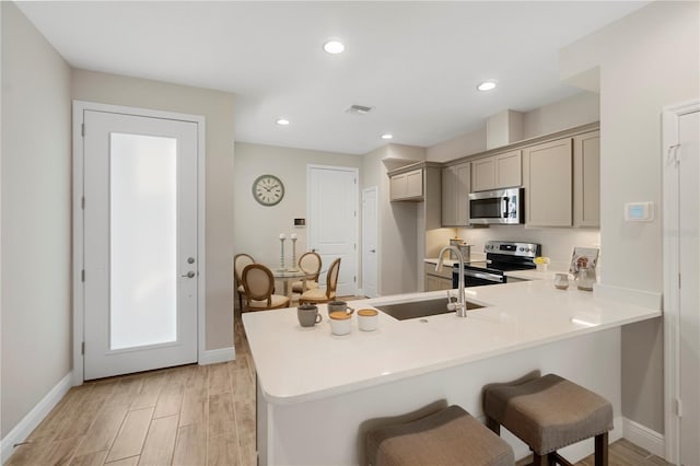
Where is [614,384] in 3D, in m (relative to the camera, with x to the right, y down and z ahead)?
(1.69, 0.97, 2.01)

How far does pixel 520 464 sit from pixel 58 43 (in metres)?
4.08

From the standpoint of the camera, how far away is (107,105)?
274 centimetres

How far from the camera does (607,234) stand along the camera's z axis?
2090 millimetres

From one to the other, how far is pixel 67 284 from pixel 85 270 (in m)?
0.16

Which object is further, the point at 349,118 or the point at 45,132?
the point at 349,118

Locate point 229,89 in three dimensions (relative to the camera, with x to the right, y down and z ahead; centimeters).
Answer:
(-119, -141, 309)

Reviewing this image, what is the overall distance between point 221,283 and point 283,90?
2028 mm

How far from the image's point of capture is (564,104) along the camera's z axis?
3287 mm

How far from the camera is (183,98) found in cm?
299

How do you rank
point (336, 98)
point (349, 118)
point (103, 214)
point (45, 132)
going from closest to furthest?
point (45, 132) < point (103, 214) < point (336, 98) < point (349, 118)

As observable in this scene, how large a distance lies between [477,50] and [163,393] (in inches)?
145

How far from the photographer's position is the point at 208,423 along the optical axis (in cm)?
218

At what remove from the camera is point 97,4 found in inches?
75.5

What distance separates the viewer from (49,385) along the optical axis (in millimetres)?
2324

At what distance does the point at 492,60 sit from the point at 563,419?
2521mm

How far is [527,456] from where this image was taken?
5.72ft

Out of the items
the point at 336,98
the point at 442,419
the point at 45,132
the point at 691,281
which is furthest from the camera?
the point at 336,98

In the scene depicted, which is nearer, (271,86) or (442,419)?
(442,419)

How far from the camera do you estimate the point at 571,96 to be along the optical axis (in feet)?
10.5

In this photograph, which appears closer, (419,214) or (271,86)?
(271,86)

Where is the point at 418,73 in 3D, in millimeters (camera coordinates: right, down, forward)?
(608, -1415, 2793)

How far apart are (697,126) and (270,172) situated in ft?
15.9
